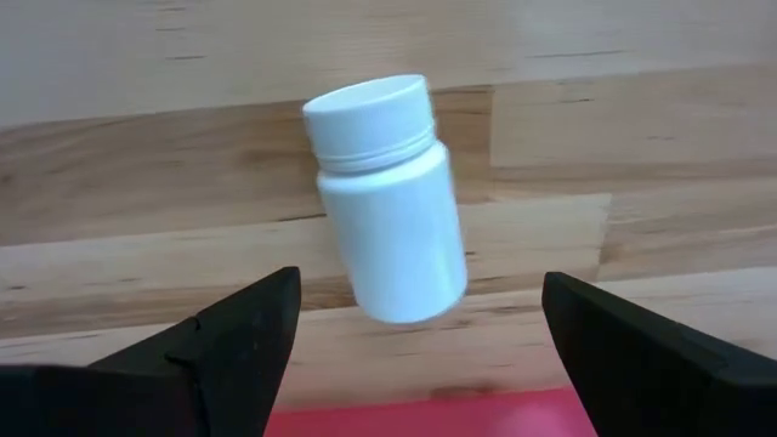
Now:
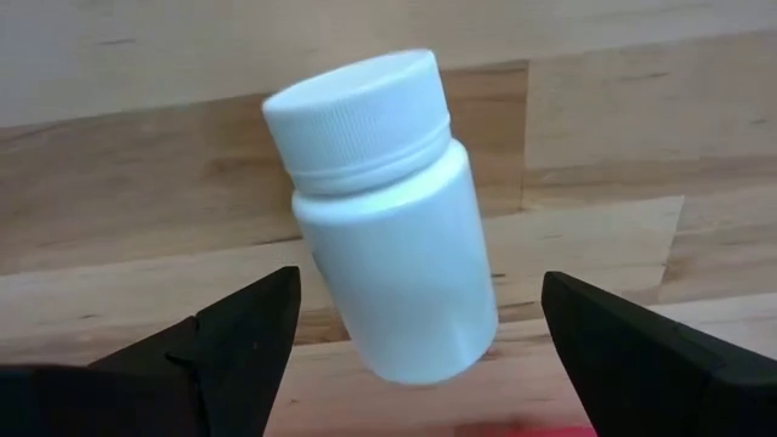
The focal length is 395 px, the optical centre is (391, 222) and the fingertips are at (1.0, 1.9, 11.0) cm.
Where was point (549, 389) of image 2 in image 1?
[509, 356]
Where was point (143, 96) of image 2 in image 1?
[201, 98]
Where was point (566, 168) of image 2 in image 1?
[522, 166]
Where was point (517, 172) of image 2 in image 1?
[484, 168]
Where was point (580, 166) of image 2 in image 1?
[532, 166]
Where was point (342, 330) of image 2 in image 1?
[342, 298]
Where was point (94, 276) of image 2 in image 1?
[139, 243]
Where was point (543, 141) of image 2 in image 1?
[503, 145]
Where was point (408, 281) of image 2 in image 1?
[400, 238]
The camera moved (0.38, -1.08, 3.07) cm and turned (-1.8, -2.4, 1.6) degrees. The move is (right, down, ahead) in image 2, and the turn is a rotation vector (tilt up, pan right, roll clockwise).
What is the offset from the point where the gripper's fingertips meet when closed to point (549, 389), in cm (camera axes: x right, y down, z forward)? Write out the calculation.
Same point in image 1: (509, 356)
Lens distortion: small
Without the rotation = (509, 356) rotated by (1.8, 2.4, -1.6) degrees = (530, 340)
Parallax in y = 340 − 389 = -49 px
Pixels from centre = 340 − 222 = 118 px
Depth = (focal length × move down − pixels from centre × move ahead) ÷ parallax = (395 × (-1.08) − 118 × 3.07) ÷ (-49) = (-426.6 − 362.26) ÷ (-49) = -788.86 ÷ (-49) = 16.1 cm
Right of the camera = (x − centre x) × depth ÷ focal length = (549 − 391) × 16.1 ÷ 395 = 6.4 cm
Down from the camera = (y − centre y) × depth ÷ focal length = (389 − 222) × 16.1 ÷ 395 = 6.8 cm
From the fingertips = (right, down, depth) − fingertips = (6.4, 6.8, 16.1) − (1.0, 1.9, 11.0) = (5.4, 4.9, 5.1) cm
Would closing now pinch that exact spot? no
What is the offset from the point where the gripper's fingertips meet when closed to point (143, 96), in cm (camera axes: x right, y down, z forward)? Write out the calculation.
Same point in image 1: (201, 98)
Lens distortion: small
Without the rotation = (201, 98) rotated by (1.8, 2.4, -1.6) degrees = (216, 92)
Parallax in x = 216 − 143 = 73 px
Pixels from centre = 216 − 391 = -175 px
Depth = (focal length × move right − pixels from centre × move ahead) ÷ parallax = (395 × 0.38 − (-175) × 3.07) ÷ 73 = (150.1 − (-537.25)) ÷ 73 = 687.35 ÷ 73 = 9.4 cm
Right of the camera = (x − centre x) × depth ÷ focal length = (143 − 391) × 9.4 ÷ 395 = -5.9 cm
Down from the camera = (y − centre y) × depth ÷ focal length = (96 − 222) × 9.4 ÷ 395 = -3.0 cm
From the fingertips = (right, down, depth) − fingertips = (-5.9, -3.0, 9.4) − (1.0, 1.9, 11.0) = (-6.9, -4.9, -1.6) cm
Would closing now pinch that exact spot? no
